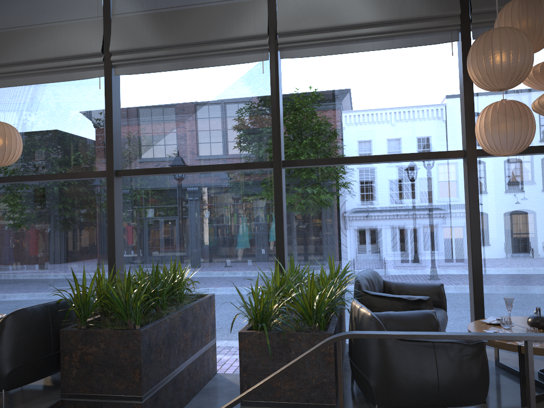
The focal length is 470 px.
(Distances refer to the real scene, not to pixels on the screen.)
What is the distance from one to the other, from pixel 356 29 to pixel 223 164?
2115 millimetres

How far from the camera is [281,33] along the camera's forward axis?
5.32m

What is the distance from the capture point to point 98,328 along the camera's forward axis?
375cm

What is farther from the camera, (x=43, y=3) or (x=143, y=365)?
(x=43, y=3)

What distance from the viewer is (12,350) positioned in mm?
3529

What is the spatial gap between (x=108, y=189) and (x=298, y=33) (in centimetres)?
291

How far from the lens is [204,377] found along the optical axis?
4978 mm

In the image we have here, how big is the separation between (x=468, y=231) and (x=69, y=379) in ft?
13.3

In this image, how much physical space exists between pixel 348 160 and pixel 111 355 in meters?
3.09

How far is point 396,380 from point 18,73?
5.75 meters

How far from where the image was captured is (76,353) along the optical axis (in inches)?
147

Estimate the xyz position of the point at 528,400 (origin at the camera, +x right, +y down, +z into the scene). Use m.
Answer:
(1.04, 0.80, 1.91)

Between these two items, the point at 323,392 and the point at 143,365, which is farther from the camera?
the point at 143,365

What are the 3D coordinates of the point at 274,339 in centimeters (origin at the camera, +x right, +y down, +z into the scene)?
(2, 99, 342)

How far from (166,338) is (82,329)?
2.32 feet

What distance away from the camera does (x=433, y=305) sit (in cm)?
474

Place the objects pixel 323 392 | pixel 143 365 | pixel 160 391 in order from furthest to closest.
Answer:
pixel 160 391, pixel 143 365, pixel 323 392

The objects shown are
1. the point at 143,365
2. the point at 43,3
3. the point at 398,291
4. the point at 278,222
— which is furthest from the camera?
the point at 43,3

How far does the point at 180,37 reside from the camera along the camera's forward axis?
5550 millimetres

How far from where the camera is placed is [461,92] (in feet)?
16.5

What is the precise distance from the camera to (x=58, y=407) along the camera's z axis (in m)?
3.71

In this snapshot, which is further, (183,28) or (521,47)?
(183,28)

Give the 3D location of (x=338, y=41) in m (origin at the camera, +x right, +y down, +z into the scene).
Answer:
(0.74, -1.81, 5.23)
